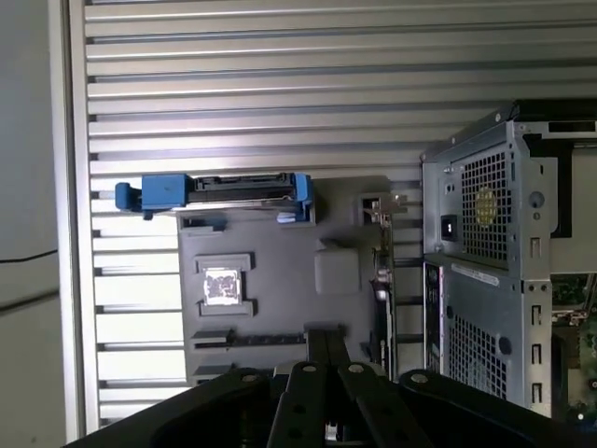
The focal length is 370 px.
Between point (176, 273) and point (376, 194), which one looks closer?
point (376, 194)

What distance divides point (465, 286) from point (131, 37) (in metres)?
0.396

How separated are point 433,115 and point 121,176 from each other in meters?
0.326

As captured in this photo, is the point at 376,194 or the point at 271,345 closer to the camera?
the point at 376,194

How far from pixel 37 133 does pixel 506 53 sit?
1.373 m

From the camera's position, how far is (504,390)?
224mm

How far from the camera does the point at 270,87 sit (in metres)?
0.376

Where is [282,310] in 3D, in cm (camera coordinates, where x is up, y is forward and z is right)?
(-8.3, 37.1, -1.7)

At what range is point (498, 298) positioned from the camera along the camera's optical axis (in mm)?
229

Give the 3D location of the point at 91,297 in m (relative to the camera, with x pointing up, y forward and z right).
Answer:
(-0.072, 0.381, -0.216)

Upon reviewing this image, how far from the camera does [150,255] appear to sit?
14.94 inches

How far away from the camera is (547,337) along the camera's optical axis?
205 millimetres

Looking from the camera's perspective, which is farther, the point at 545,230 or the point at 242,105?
the point at 242,105

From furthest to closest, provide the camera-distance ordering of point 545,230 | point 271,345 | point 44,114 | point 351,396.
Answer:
point 44,114
point 271,345
point 545,230
point 351,396

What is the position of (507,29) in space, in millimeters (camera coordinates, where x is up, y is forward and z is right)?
(201, 369, 211)

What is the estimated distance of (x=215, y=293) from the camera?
0.360m

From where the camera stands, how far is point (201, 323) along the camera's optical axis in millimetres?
370

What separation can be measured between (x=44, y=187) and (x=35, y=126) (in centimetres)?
20.3

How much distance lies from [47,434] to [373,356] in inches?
55.13

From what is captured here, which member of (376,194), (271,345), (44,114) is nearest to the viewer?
(376,194)

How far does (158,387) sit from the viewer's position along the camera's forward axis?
381 millimetres

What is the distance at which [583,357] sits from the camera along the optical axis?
0.364m

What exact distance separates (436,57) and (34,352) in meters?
1.435
